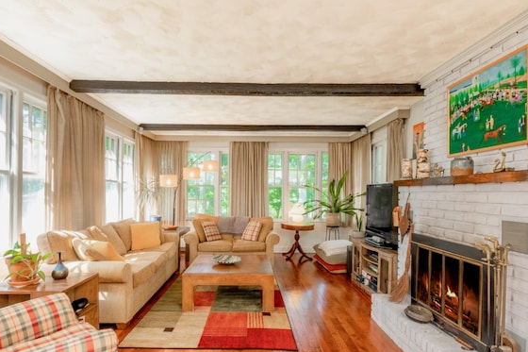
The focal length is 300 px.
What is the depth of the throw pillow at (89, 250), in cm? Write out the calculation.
Edges: (72, 240), (105, 259)
True span ≈ 37.5 cm
Apparent span = √((105 − 72)² + (259 − 240)²) = 38 px
Depth = focal length × true span ÷ apparent span = 300 × 37.5 ÷ 38 = 296.1 cm
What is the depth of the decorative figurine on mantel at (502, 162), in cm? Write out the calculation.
Edges: (492, 169), (514, 169)
True span ≈ 15.0 cm
Apparent span = 514 − 492 = 22 px
Depth = focal length × true span ÷ apparent span = 300 × 15.0 ÷ 22 = 204.5 cm
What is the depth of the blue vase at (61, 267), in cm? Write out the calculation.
Edges: (61, 252), (52, 278)
True span ≈ 22.2 cm
Apparent span = √((61 − 52)² + (278 − 252)²) = 28 px
Depth = focal length × true span ÷ apparent span = 300 × 22.2 ÷ 28 = 237.9 cm
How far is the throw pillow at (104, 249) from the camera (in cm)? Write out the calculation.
Edges: (89, 242), (123, 259)
True span ≈ 38.0 cm
Apparent span = √((123 − 89)² + (259 − 242)²) = 38 px
Depth = focal length × true span ÷ apparent span = 300 × 38.0 ÷ 38 = 300.0 cm
